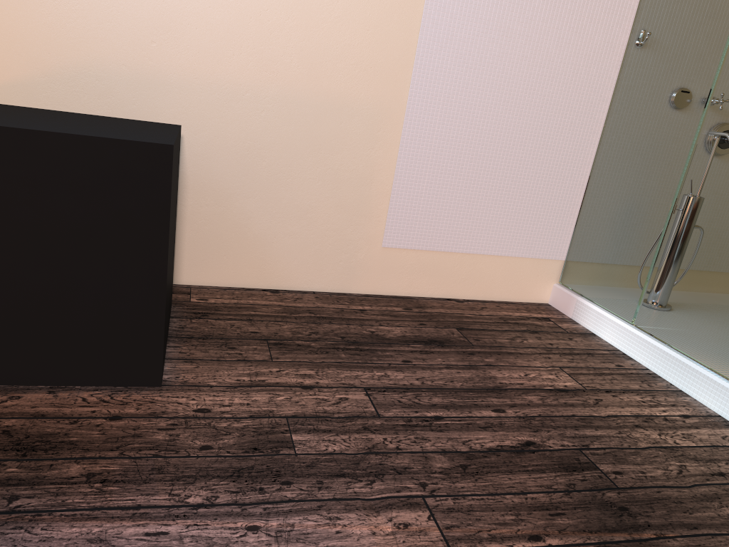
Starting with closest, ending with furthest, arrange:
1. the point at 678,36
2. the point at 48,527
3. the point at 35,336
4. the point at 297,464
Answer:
1. the point at 48,527
2. the point at 297,464
3. the point at 35,336
4. the point at 678,36

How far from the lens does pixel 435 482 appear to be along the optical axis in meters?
1.74

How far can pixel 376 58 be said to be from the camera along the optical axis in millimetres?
2897

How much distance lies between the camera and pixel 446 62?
117 inches

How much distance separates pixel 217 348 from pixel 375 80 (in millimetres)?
1452

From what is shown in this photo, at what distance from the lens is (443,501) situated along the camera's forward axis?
5.45 feet

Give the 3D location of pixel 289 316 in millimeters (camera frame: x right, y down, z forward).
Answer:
(-336, 80, 2823)

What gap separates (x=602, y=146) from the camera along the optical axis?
10.7 ft

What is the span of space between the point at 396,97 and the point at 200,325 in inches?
54.9

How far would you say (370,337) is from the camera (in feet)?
8.90

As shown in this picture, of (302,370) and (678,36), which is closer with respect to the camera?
(302,370)

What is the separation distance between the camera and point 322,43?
282 cm

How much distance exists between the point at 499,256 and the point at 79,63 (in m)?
2.20

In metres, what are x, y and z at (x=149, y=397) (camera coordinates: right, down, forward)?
(-0.67, 0.31, 1.96)

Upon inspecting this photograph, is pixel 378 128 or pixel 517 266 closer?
pixel 378 128

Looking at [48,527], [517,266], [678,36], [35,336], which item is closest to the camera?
[48,527]

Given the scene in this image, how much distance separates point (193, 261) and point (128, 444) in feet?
4.75

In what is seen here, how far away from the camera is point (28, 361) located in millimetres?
1900

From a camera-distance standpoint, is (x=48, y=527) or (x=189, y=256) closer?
(x=48, y=527)

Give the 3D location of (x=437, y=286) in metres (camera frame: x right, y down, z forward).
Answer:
(0.39, -0.06, 3.39)

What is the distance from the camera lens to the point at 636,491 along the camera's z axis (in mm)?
1824

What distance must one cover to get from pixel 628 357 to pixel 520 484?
1392 mm

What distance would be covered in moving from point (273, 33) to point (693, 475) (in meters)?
2.36
